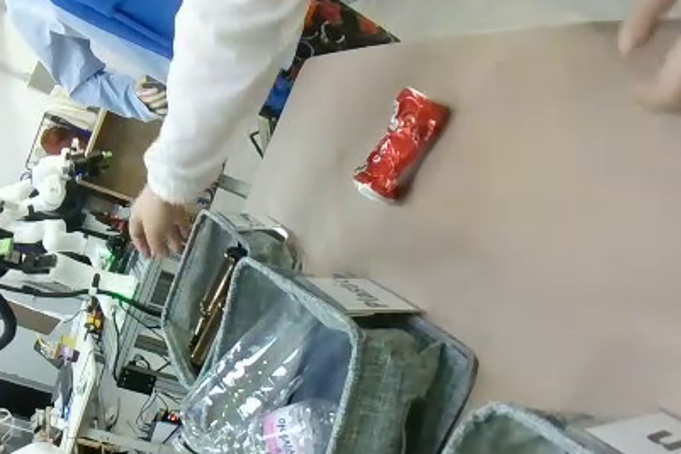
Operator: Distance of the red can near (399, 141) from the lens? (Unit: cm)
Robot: 61.1
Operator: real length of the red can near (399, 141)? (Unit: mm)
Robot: 119
